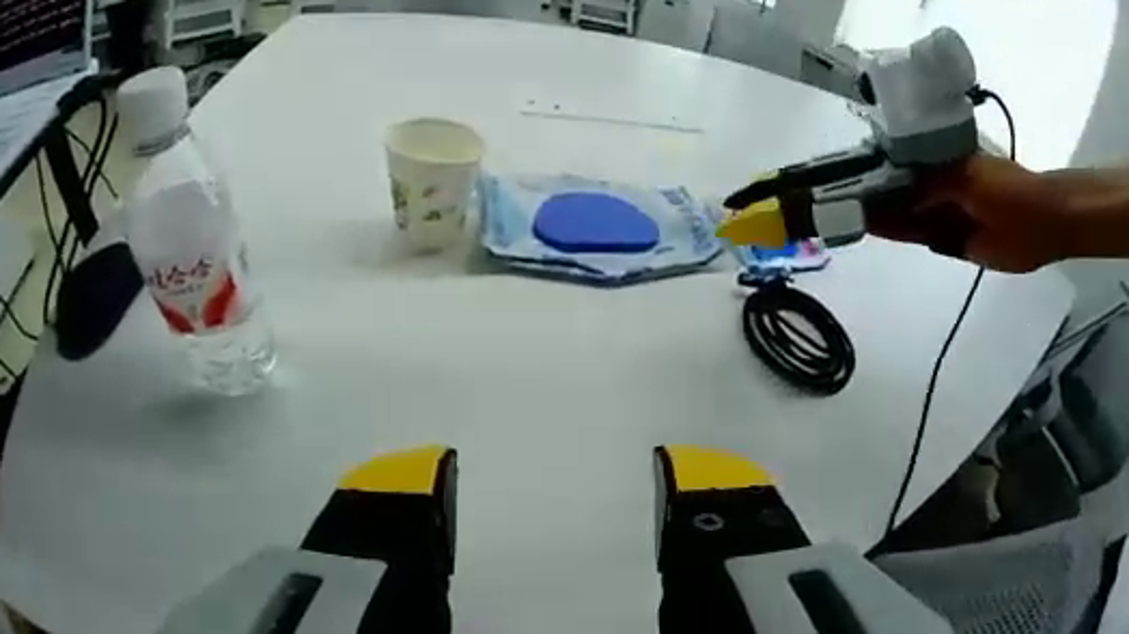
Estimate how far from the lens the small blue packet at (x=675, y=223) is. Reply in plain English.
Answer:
In camera coordinates, the small blue packet at (x=675, y=223) has a depth of 40.2 centimetres.
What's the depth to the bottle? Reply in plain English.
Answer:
Relative to the camera, the bottle sits at a depth of 13.1 centimetres.
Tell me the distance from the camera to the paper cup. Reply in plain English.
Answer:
Relative to the camera, the paper cup sits at a depth of 31.4 centimetres.
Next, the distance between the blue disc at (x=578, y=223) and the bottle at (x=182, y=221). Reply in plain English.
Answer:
The distance from the blue disc at (x=578, y=223) to the bottle at (x=182, y=221) is 29.3 centimetres.
